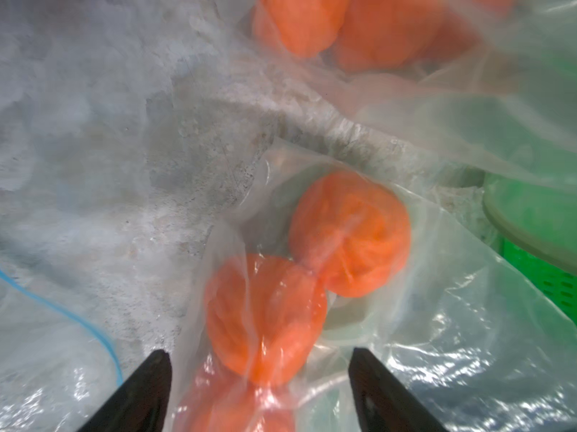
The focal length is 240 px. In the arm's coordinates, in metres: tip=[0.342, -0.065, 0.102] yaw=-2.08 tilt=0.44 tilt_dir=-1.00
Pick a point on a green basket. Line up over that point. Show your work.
Green basket: pixel (544, 275)
Spot straight below the gripper: (234, 279)
Error right in the image ≈ 0.262 m
Error up in the image ≈ -0.005 m
Image right, in the arm's axes = (cos(yaw), sin(yaw)) = (cos(-2.08), sin(-2.08)) = (-0.487, -0.873)
Image up, in the arm's axes = (-sin(yaw), cos(yaw)) = (0.873, -0.487)
Move = error right × image right + error up × image up = 0.262 × (-0.487, -0.873) + (-0.005) × (0.873, -0.487) = (-0.132, -0.226) m
Goal = tip + move = (0.342, -0.065) + (-0.132, -0.226) = (0.210, -0.291) m
Length of the move = √((-0.132)² + (-0.226)²) = 0.262 m
Lined up before moving (within 0.02 m)? 0.262 ≥ 0.02, so no
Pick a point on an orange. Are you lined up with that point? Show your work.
Orange: pixel (349, 231)
Spot straight below the gripper: (234, 279)
Error right in the image ≈ 0.061 m
Error up in the image ≈ 0.040 m
Image right, in the arm's axes = (cos(yaw), sin(yaw)) = (cos(-2.08), sin(-2.08)) = (-0.487, -0.873)
Image up, in the arm's axes = (-sin(yaw), cos(yaw)) = (0.873, -0.487)
Move = error right × image right + error up × image up = 0.061 × (-0.487, -0.873) + 0.040 × (0.873, -0.487) = (0.005, -0.073) m
Goal = tip + move = (0.342, -0.065) + (0.005, -0.073) = (0.347, -0.138) m
Length of the move = √(0.005² + (-0.073)²) = 0.073 m
Lined up (within 0.02 m)? 0.073 ≥ 0.02, so no
